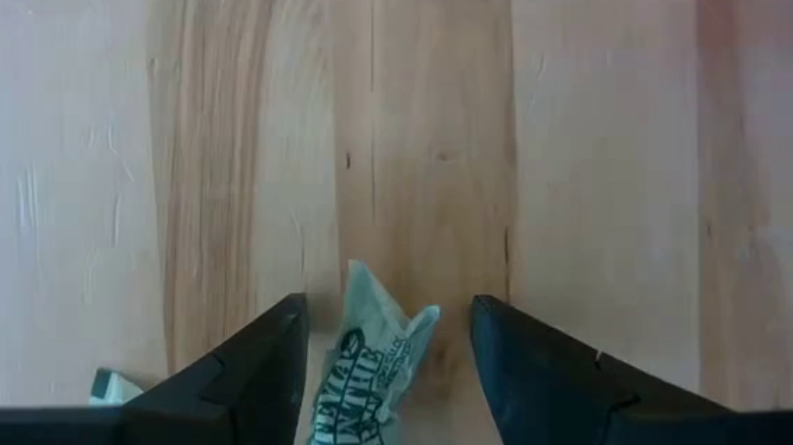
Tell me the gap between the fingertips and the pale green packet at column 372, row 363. 1.4 cm.
